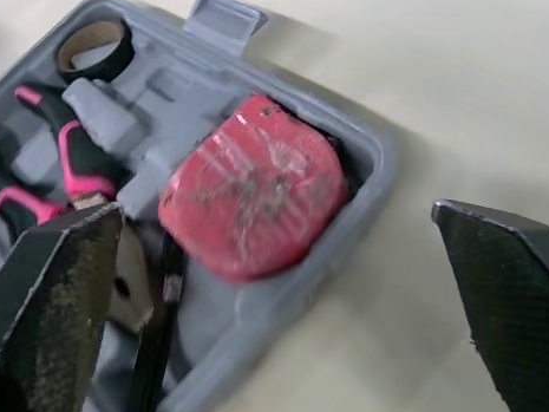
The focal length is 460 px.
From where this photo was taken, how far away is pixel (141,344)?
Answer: Approximately 13.6cm.
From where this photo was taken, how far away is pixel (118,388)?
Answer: Approximately 13.2cm.
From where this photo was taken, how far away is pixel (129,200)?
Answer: Approximately 16.1cm.
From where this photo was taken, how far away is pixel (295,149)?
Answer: Approximately 14.3cm.
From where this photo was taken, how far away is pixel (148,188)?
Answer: Approximately 16.2cm.
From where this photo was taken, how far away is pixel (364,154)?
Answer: Approximately 14.4cm.
